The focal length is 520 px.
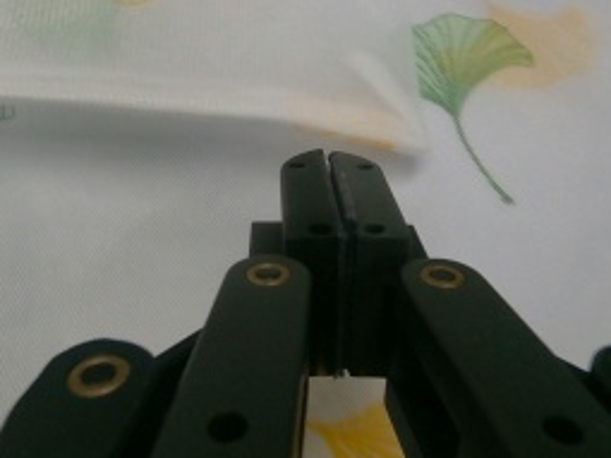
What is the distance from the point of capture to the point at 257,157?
136 millimetres

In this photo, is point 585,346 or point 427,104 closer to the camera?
point 585,346

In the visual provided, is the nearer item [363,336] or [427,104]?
[363,336]

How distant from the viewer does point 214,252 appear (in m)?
0.125

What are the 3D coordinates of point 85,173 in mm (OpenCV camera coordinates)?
(-56, -14, 129)

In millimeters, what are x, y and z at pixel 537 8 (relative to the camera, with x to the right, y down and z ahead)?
(74, -70, 165)

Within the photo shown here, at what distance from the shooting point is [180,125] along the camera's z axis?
13.6cm

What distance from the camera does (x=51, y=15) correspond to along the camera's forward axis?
145 millimetres

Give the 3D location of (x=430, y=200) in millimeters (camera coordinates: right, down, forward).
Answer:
(32, -8, 136)

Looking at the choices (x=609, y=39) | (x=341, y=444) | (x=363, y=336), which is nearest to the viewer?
(x=363, y=336)

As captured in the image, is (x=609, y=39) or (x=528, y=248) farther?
(x=609, y=39)

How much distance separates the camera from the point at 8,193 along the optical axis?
124 millimetres

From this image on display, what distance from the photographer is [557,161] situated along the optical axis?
0.473 ft

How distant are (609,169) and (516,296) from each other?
0.049m

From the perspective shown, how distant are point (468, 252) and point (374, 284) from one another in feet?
0.185

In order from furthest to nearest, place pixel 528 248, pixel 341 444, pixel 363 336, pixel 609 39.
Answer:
pixel 609 39 > pixel 528 248 > pixel 341 444 > pixel 363 336

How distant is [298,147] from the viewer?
138 mm

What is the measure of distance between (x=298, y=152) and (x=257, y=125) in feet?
0.043

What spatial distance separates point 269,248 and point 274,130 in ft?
0.186

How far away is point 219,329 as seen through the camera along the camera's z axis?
6.6 centimetres

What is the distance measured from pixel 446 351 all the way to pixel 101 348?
0.043 m

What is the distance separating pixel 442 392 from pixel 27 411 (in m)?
0.047

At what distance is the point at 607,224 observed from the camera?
13.8 cm
